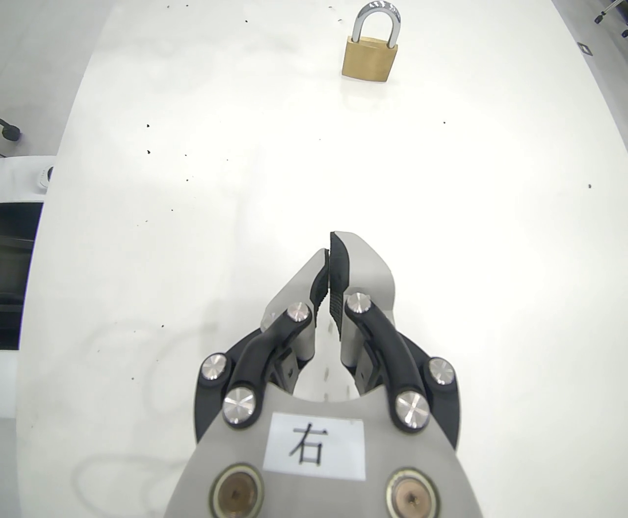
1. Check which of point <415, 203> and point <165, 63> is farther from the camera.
point <165, 63>
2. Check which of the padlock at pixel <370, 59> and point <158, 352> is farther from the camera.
the padlock at pixel <370, 59>
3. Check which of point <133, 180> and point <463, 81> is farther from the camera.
point <463, 81>
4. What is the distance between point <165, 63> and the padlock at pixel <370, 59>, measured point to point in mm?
199mm
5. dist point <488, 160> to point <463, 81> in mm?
92mm
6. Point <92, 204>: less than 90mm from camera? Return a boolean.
false
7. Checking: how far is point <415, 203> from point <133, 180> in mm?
232mm
